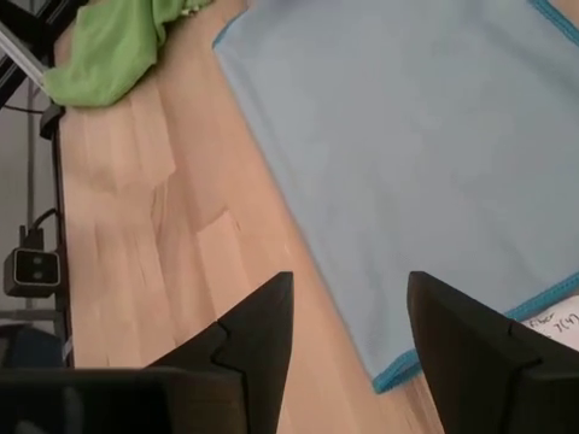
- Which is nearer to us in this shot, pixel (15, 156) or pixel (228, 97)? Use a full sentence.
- Between pixel (15, 156) and pixel (228, 97), the lens is nearest to pixel (228, 97).
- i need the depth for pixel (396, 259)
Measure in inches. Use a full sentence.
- From where the picture was taken, pixel (396, 259) is about 9.6 inches away.
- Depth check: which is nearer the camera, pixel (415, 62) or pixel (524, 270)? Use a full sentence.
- Looking at pixel (415, 62) and pixel (524, 270), the camera sits closer to pixel (524, 270).
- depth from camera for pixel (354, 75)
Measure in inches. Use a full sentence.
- The z-distance from the camera to pixel (354, 75) is 11.7 inches.
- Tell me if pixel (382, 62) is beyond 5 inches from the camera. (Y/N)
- Y
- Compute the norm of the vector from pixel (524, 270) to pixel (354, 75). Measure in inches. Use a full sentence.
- The distance separating pixel (524, 270) and pixel (354, 75) is roughly 7.3 inches.
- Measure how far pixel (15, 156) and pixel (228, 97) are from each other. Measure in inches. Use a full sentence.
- The actual distance between pixel (15, 156) and pixel (228, 97) is close to 123.3 inches.
